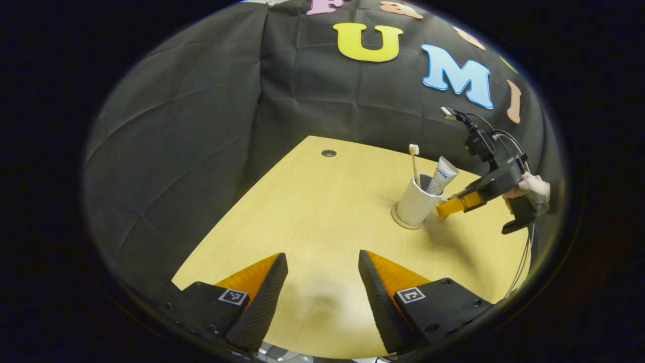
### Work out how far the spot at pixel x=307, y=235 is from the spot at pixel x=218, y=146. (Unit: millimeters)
756 millimeters

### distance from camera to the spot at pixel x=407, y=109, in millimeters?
584 millimeters

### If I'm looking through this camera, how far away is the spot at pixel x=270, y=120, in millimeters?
884 millimeters

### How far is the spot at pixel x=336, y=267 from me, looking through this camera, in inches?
11.2 inches

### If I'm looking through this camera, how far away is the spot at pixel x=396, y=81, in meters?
0.517 meters

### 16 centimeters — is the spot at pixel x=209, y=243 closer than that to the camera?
no

